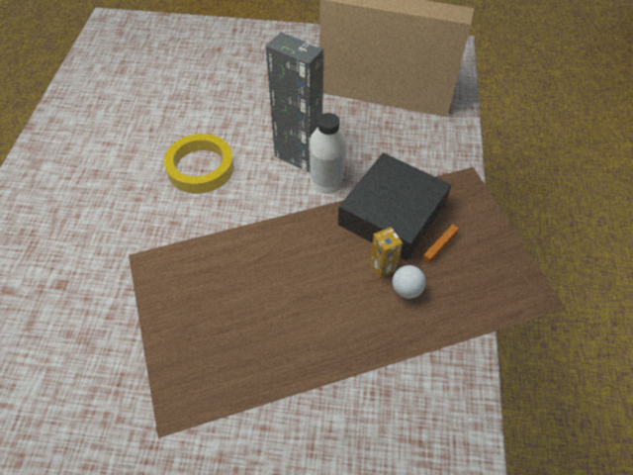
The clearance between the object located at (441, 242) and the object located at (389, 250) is 4 cm.
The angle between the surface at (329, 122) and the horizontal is 1°.
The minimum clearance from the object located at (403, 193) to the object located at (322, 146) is 3 cm.
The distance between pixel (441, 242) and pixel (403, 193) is 9 cm.
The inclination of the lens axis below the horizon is 55°.
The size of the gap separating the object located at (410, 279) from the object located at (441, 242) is 3 cm.
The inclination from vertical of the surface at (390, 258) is 0°.
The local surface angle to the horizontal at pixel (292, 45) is 0°.
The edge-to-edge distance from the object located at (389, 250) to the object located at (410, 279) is 1 cm.
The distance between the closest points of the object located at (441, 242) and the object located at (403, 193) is 2 cm.
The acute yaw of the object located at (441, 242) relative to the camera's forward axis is 41°.
